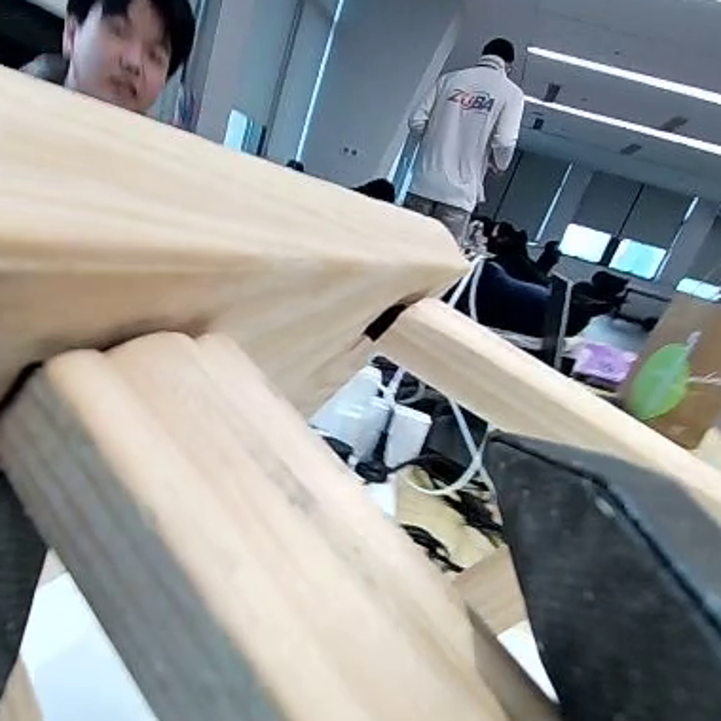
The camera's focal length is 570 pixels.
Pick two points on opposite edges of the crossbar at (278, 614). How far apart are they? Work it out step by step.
Actual span ≈ 3.7 cm
Edge pixels: (147, 696), (404, 537)
Span in pixels = √((404 − 147)² + (696 − 537)²) = 302 px
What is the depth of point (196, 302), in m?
0.08
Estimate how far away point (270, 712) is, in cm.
5.3
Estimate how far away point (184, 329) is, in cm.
8.8
